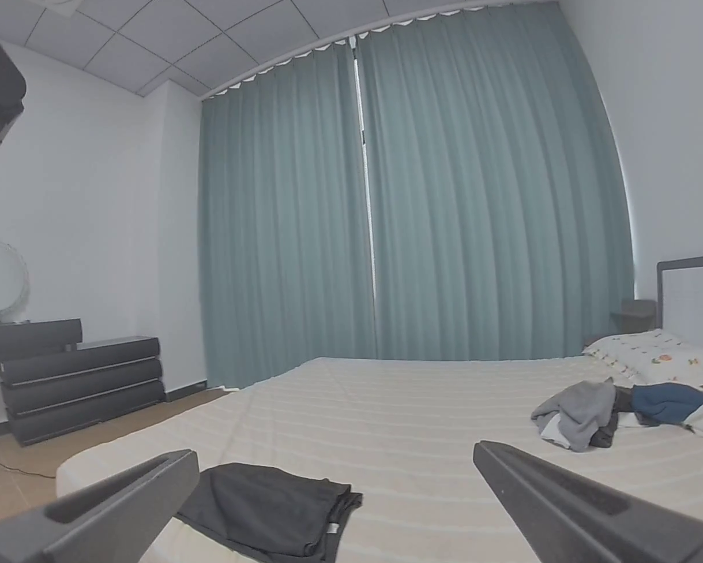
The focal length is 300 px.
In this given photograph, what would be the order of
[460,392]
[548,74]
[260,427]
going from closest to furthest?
[260,427] → [460,392] → [548,74]

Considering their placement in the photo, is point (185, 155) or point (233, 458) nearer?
point (233, 458)

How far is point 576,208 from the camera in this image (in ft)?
5.158

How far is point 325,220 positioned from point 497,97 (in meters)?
1.456

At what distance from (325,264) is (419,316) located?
2.440ft

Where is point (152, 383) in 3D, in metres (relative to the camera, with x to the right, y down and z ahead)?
(-1.588, 0.802, 2.000)

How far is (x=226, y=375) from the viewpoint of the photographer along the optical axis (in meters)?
2.451

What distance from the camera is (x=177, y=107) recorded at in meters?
2.359

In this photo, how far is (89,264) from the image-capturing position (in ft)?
6.197

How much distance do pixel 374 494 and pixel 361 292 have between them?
1569 millimetres

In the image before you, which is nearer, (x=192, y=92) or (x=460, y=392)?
(x=460, y=392)

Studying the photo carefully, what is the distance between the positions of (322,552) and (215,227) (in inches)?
104.23

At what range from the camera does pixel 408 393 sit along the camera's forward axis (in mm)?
1054

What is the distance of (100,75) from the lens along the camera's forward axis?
5.994 feet

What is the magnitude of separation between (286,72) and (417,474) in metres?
2.910

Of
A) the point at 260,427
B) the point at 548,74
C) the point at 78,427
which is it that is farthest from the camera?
the point at 548,74

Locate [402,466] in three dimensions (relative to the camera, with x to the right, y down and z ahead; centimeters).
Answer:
(11.5, 39.4, 57.2)

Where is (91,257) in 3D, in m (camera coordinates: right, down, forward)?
(-2.091, -0.233, 1.907)

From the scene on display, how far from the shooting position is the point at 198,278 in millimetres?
2542

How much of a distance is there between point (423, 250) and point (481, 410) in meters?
1.196

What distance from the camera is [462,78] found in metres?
1.805

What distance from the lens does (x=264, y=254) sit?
2.299 m

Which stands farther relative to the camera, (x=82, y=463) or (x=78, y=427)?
(x=78, y=427)
